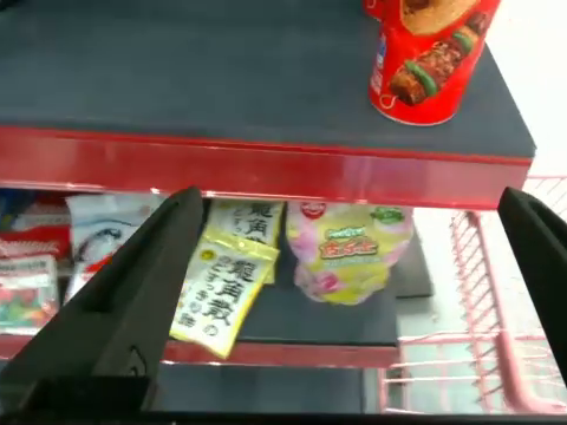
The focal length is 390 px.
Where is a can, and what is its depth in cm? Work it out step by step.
Pixel: (431, 40)
Edge pixels: (378, 47), (473, 66)
Span in pixels = √((473 - 378)² + (66 - 47)²) = 97 px
Real span ≈ 5.9 cm
Distance from the camera = focal length · real span / span in pixels = 390 · 5.9 / 97 = 23.7 cm
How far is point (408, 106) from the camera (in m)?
0.252
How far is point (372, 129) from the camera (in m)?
0.254
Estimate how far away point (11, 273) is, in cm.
58.1
